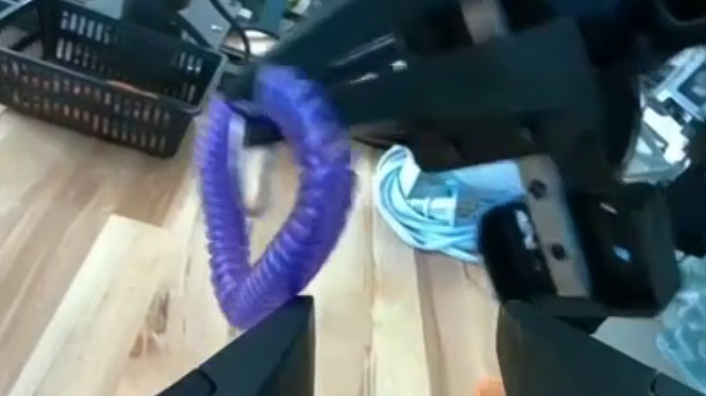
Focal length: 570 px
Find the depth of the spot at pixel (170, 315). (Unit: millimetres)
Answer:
Its depth is about 326 mm.
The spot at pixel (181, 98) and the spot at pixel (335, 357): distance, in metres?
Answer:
It comes to 0.283 m.
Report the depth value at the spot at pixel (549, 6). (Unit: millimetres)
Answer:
The spot at pixel (549, 6) sits about 140 mm away.
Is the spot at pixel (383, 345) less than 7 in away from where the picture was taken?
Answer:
no
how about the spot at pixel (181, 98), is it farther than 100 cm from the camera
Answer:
no
